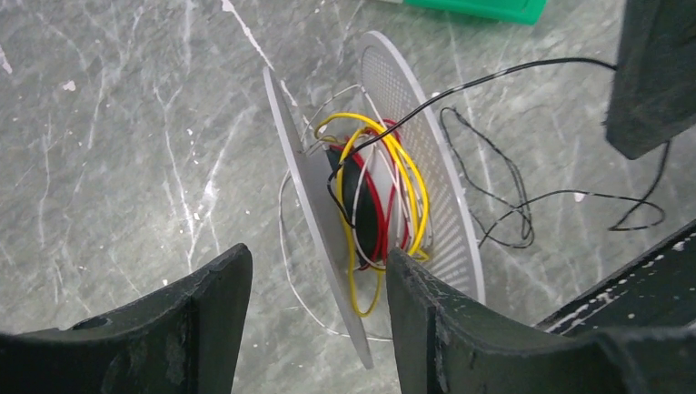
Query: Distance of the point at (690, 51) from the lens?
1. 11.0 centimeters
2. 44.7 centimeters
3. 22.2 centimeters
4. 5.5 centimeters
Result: 1
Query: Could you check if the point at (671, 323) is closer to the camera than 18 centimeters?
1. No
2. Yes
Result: 1
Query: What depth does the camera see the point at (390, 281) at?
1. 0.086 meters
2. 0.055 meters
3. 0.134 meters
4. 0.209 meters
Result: 3
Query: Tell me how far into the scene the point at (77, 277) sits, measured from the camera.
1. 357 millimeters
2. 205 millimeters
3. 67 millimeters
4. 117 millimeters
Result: 1
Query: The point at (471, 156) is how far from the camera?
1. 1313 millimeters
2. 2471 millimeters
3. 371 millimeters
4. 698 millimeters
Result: 3
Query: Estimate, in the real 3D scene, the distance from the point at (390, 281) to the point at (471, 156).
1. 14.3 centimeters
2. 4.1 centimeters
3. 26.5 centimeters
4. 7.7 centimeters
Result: 3
